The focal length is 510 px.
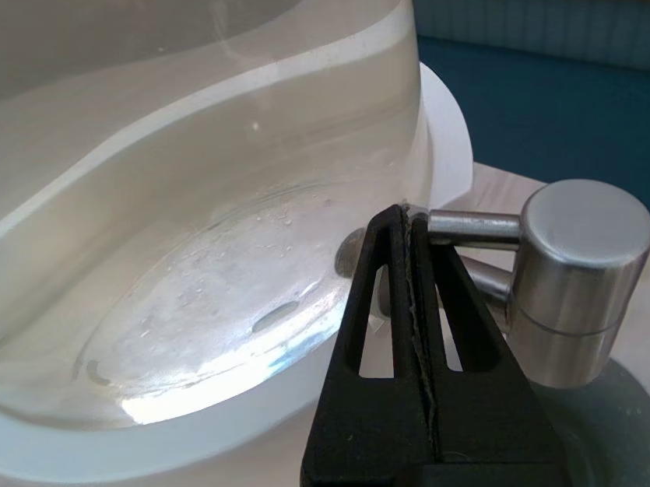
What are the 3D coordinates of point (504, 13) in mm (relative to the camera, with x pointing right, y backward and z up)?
(377, -1043, 486)

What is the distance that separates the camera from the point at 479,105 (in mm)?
1022

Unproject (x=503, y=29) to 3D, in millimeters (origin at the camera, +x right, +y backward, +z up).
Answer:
(386, -1072, 465)

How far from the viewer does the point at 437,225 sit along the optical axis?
0.115 meters

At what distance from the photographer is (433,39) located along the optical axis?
3.920 feet

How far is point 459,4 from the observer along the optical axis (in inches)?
42.71

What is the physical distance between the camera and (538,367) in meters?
0.113

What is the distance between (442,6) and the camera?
1.112 metres

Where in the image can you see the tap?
(577,271)

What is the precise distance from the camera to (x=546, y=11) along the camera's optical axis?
3.244 feet

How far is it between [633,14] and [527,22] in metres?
0.200

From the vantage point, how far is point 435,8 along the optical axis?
3.693 feet
